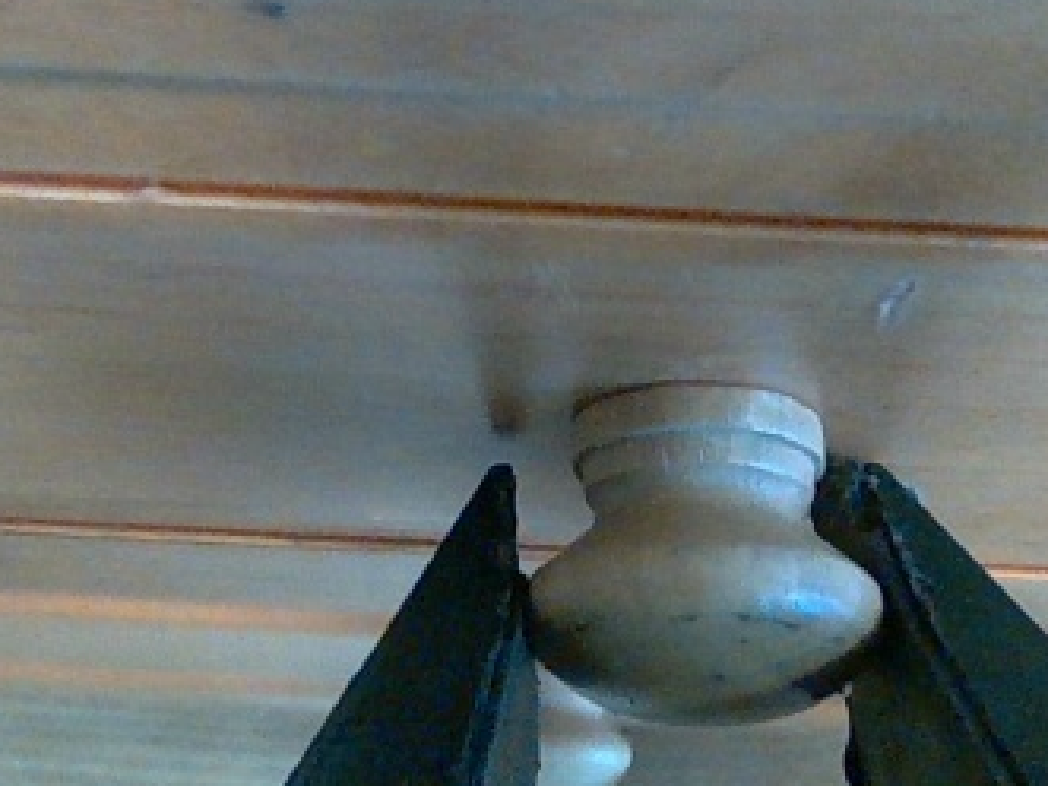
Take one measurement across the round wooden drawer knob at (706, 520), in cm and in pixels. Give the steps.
Real span ≈ 2.2 cm
Edges: (706, 385), (706, 721)
Apparent span = 721 - 385 = 336 px
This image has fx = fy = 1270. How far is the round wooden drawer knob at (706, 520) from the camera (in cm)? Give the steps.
Depth = focal length * real span / apparent span = 1270 * 2.2 / 336 = 8.3 cm
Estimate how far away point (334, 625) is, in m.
0.15
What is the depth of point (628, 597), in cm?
8.0
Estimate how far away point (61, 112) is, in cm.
6.1
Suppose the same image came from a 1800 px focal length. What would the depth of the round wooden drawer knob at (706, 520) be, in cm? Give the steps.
Depth = focal length * real span / apparent span = 1800 * 2.2 / 336 = 11.8 cm
